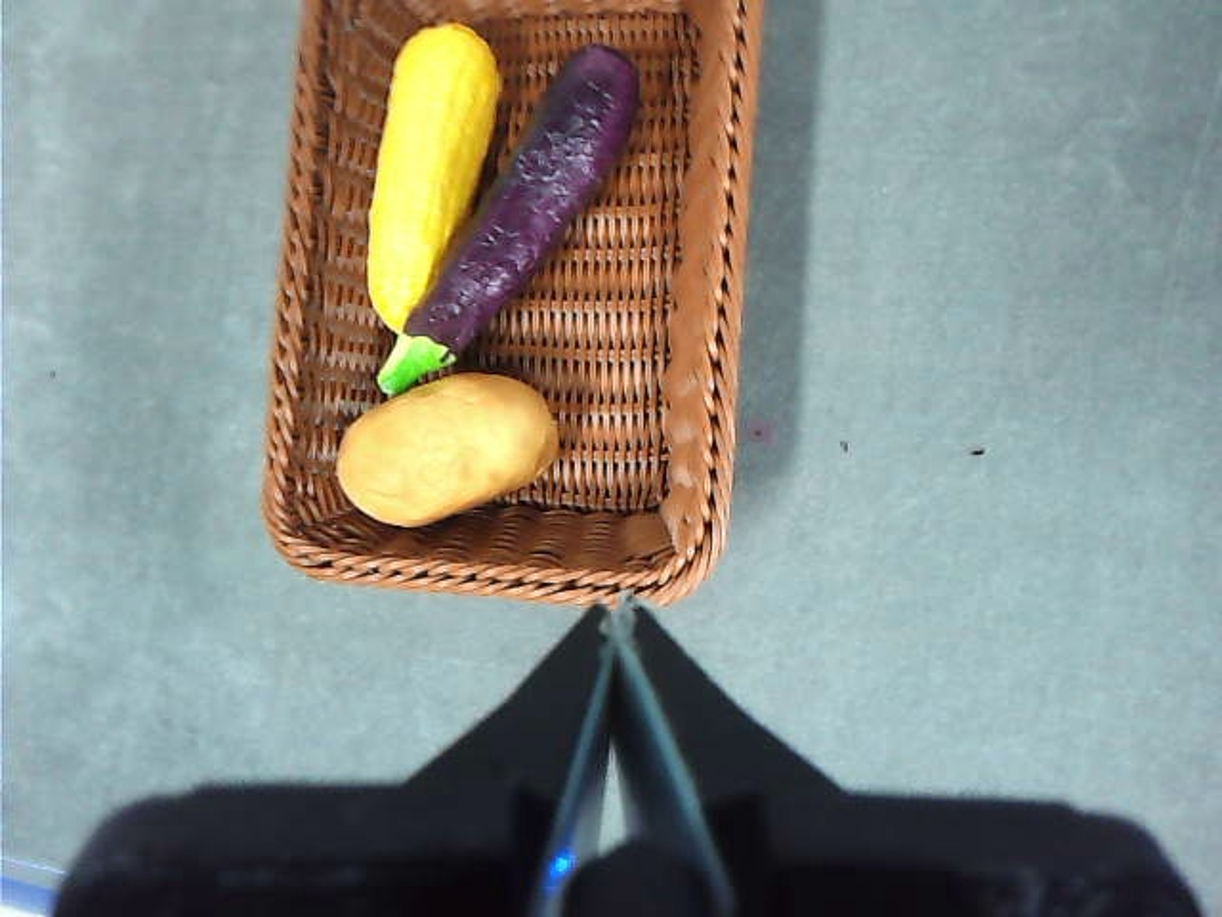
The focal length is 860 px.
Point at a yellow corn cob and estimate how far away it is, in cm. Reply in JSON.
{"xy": [447, 81], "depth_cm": 36.1}
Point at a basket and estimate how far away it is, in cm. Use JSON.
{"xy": [621, 333], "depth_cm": 38.5}
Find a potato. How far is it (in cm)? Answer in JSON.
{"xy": [468, 438], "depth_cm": 33.5}
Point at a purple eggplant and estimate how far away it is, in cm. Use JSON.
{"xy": [575, 138], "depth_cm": 34.9}
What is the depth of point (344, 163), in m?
0.374
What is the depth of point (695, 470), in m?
0.322
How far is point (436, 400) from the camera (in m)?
0.341
